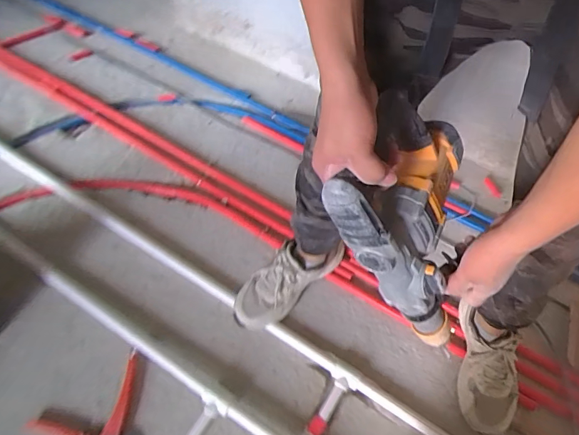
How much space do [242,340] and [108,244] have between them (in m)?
0.396

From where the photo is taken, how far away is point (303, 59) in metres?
1.391

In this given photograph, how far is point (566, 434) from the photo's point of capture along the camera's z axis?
0.785 metres

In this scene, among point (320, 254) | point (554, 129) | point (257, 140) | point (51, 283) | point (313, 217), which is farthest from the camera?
point (257, 140)

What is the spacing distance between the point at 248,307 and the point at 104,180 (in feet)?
1.856

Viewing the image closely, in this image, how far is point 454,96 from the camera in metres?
1.007

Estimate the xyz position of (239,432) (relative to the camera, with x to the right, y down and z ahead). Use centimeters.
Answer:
(-9.0, 40.7, 83.2)

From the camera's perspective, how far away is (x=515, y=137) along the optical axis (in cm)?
118.5

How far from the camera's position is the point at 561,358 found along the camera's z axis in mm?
857

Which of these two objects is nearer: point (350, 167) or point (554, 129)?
point (350, 167)

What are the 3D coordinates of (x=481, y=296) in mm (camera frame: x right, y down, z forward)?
(253, 104, 524)

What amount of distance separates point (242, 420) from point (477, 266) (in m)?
0.573

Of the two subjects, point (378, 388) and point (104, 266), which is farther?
point (104, 266)

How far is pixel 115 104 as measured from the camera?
1367mm

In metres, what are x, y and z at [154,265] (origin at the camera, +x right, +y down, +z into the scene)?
(-0.314, 0.112, 1.047)

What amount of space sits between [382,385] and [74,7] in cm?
173.3

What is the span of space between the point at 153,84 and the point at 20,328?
2.727 ft

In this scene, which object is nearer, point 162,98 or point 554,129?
point 554,129

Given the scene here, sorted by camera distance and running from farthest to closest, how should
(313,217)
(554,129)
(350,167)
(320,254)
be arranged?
(320,254), (313,217), (554,129), (350,167)

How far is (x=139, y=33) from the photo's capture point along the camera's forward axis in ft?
5.439

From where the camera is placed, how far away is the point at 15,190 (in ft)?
3.997

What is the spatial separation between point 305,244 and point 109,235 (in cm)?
50.3

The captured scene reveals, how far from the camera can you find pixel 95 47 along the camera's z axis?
154.9 centimetres
